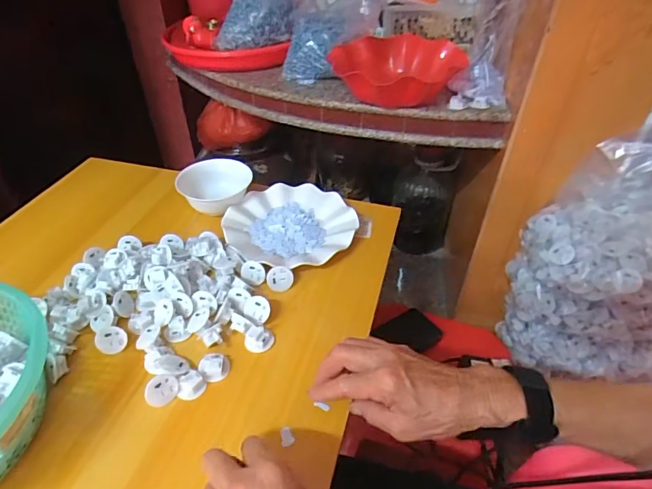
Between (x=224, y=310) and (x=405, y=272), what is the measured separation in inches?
30.06

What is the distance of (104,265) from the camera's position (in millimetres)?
520

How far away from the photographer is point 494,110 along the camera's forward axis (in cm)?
72.4

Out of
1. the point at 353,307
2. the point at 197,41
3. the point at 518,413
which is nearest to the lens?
the point at 518,413

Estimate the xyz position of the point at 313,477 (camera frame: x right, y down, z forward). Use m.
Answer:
(-0.012, 0.202, 0.369)

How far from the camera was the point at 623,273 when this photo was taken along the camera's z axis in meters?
0.616

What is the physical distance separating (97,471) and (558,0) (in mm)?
742

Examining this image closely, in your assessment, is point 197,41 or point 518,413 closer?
point 518,413

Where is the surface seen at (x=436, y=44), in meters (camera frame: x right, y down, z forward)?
(0.204, -0.374, 0.816)

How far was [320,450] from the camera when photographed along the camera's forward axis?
15.36 inches

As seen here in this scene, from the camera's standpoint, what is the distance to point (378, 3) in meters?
0.711

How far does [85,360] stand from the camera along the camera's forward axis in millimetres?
450

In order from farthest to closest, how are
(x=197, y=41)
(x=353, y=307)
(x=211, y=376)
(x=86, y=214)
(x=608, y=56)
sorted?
(x=197, y=41), (x=86, y=214), (x=608, y=56), (x=353, y=307), (x=211, y=376)

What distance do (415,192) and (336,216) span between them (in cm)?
53.8

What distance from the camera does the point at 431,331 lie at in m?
0.766

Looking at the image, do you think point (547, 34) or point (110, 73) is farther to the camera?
point (110, 73)

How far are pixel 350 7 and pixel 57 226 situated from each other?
0.618 meters

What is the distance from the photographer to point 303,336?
0.481 meters

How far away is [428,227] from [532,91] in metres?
0.567

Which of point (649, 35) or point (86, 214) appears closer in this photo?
point (649, 35)

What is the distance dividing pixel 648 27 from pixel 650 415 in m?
0.498

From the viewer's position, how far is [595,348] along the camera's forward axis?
2.329 ft

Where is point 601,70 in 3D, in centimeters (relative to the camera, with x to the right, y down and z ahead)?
(37.5, -23.8, 62.1)
